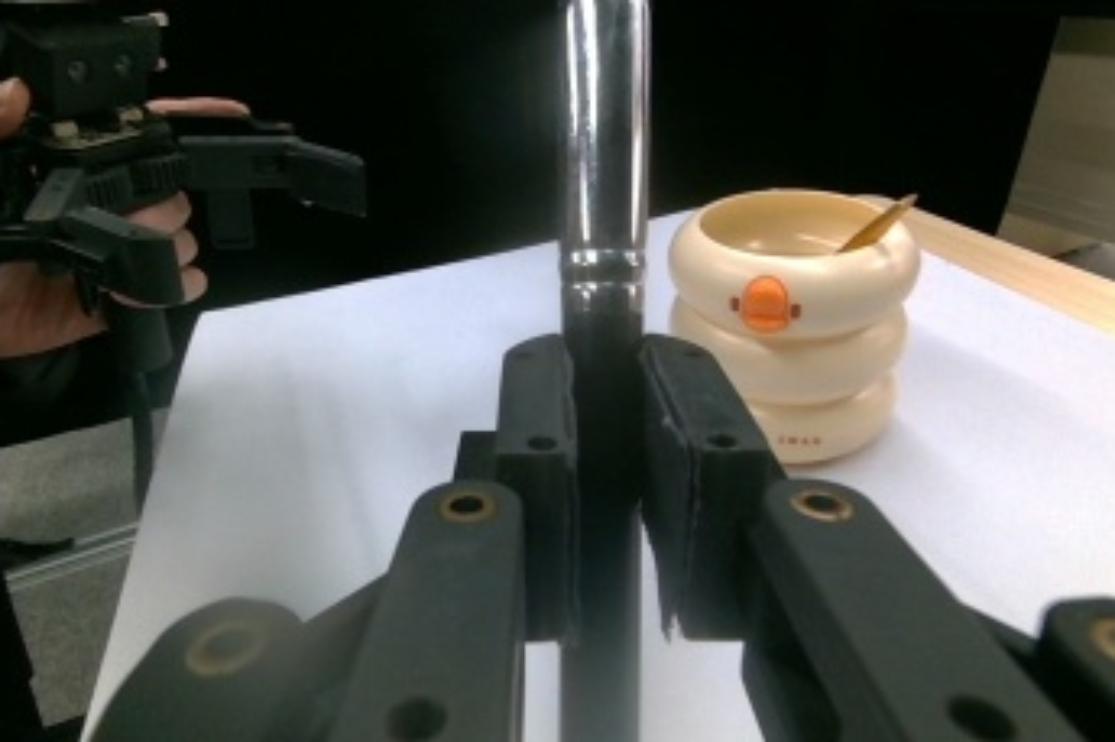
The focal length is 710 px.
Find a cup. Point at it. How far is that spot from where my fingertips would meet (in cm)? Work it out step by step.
Where the fingertips would meet: pixel (596, 393), depth ≈ 11.2 cm
Cup: pixel (786, 306), depth ≈ 26.5 cm
Forward = object depth − fingertip depth = 26.5 − 11.2 = 15.3 cm
Right of the fingertips ≈ 8.4 cm
Down from the fingertips ≈ -2.4 cm
Total distance = √(forward² + right² + down²) = √(15.3² + 8.4² + (-2.4)²) = 17.6 cm
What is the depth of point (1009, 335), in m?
0.379
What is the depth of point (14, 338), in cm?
29.9
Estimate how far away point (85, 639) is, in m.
1.100
